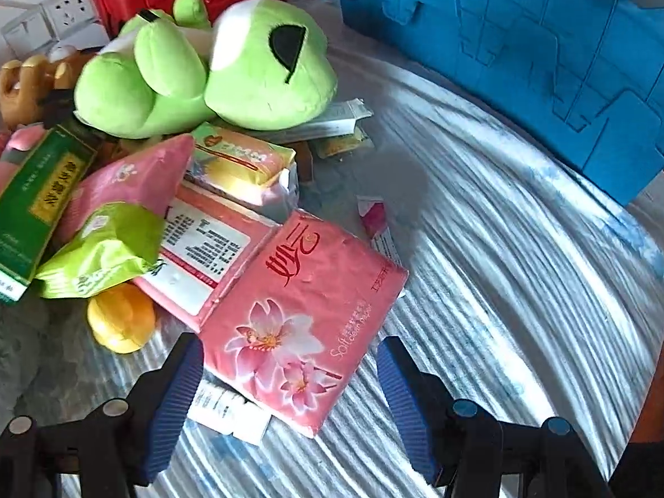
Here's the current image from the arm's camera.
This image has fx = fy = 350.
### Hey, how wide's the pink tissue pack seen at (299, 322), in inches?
I'd put it at 3.3 in.

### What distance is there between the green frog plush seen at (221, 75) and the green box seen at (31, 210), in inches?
My estimate is 6.6 in.

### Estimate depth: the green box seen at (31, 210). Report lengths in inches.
Estimated at 8.0 in.

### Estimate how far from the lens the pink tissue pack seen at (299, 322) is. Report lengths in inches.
About 7.5 in from the camera.

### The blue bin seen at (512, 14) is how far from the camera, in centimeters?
20.9 cm.

